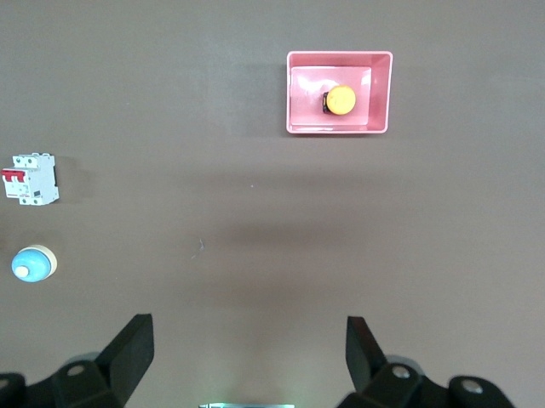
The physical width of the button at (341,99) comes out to 0.04 m.
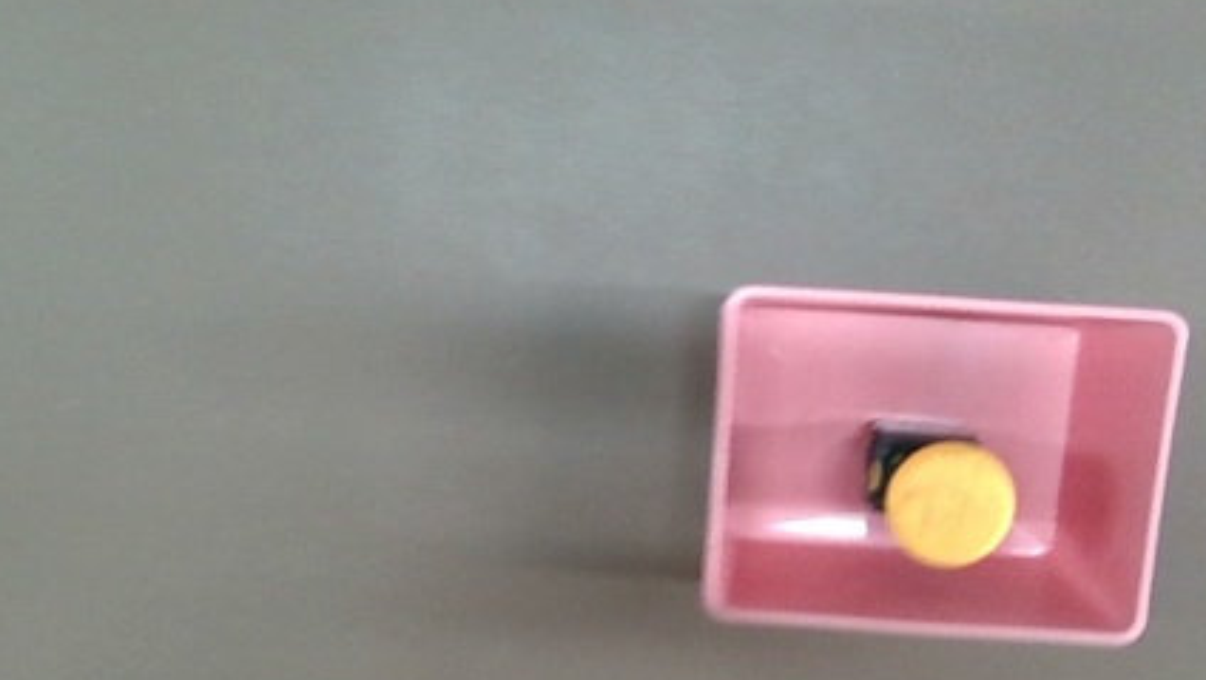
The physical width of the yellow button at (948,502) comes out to 0.04 m.
